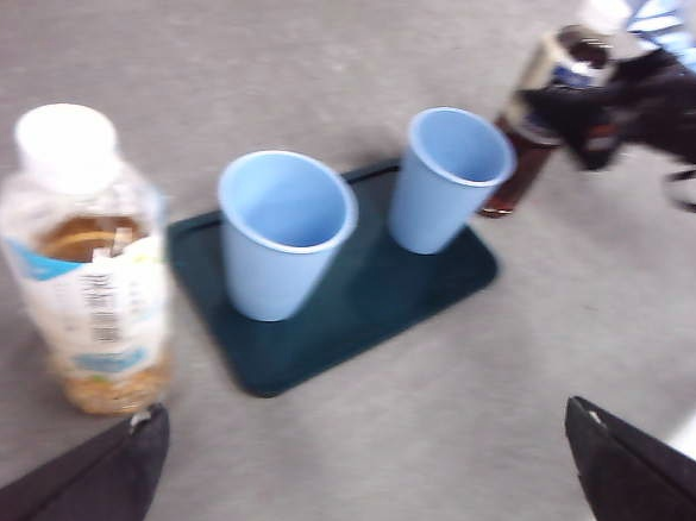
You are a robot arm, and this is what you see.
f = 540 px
Are the fingertips left or right of the blue cup at 290,211 from this viewpoint?
Right

Tell me the name of whichever is farther from the gripper's fingertips, the tray at 380,288 or the bottle at 79,225.
The tray

Relative to the camera, is the bottle at 79,225 closer or farther than the blue cup at 290,211?
Closer

